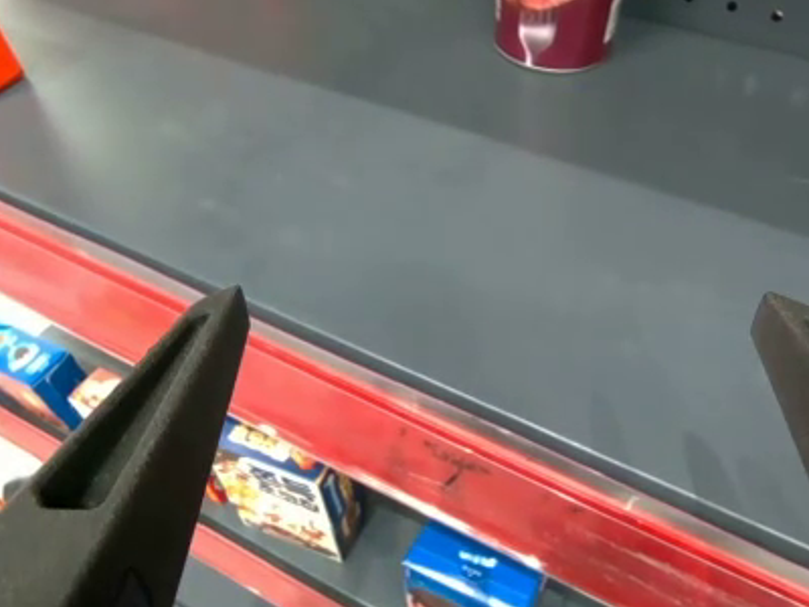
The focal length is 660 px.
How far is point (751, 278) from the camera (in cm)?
28.9
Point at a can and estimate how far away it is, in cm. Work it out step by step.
Pixel: (557, 1)
Edges: (496, 20), (615, 20)
Size in the image = 615 - 496 = 119 px
Actual size: about 6.8 cm
Distance from the camera = focal length * actual size / size in the image = 660 * 6.8 / 119 = 37.7 cm
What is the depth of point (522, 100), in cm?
36.7
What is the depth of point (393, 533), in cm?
60.4
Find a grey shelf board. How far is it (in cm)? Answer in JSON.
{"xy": [522, 229], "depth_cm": 30.6}
